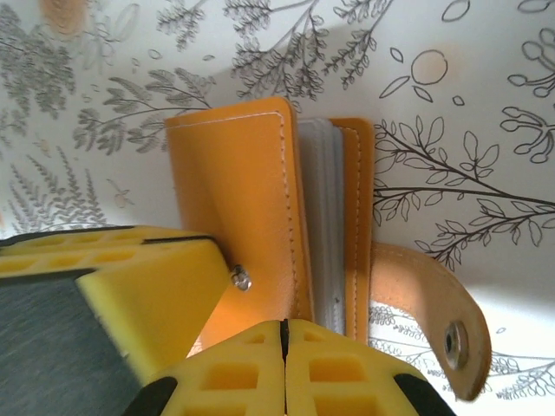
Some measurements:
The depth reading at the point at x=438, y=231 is 10.1 centimeters.
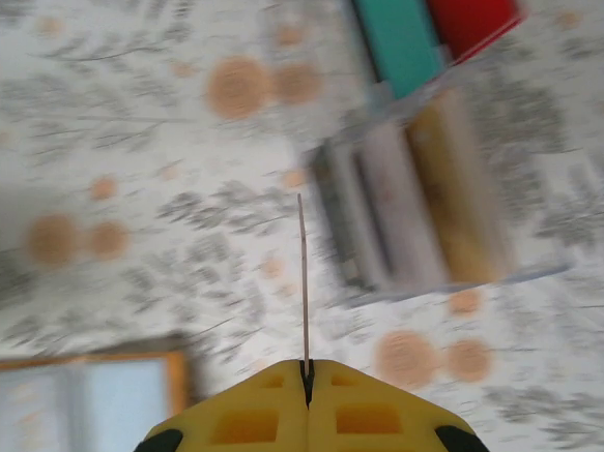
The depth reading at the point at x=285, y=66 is 28.7 centimeters.
